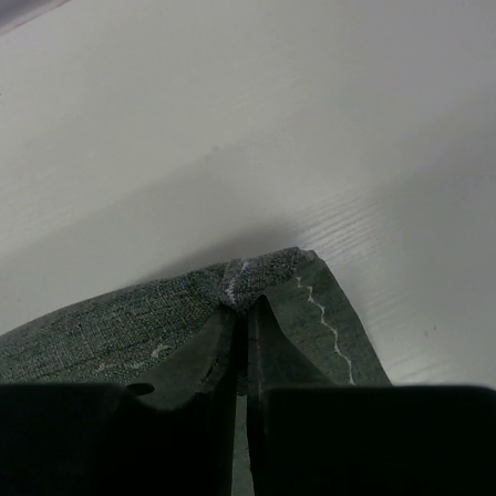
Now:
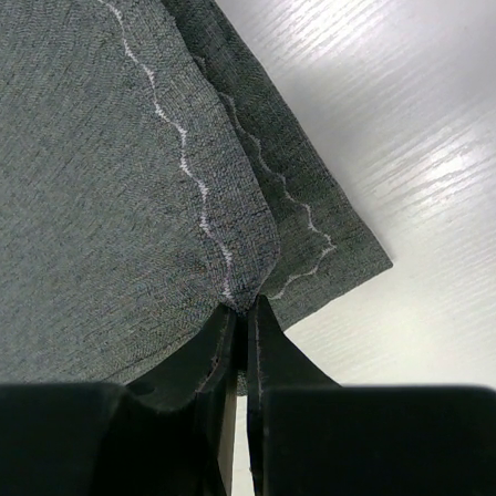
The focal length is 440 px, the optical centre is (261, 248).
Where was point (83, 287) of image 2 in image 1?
out of view
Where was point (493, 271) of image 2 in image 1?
out of view
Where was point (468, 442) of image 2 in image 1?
on the gripper
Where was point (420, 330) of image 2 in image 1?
out of view
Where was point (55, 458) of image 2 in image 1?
on the gripper
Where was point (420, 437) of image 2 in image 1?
on the gripper
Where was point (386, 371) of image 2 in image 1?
out of view
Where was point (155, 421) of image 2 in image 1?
on the gripper
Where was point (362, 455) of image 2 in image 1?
on the gripper
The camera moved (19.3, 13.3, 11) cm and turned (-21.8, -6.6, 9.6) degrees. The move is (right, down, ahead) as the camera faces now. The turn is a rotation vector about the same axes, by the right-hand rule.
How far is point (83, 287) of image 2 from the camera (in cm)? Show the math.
Match in image 1: out of view, so can't triangulate
Estimated depth ≈ 24.4 cm
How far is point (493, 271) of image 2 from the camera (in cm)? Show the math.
Match in image 1: out of view, so can't triangulate
Estimated depth ≈ 21.5 cm
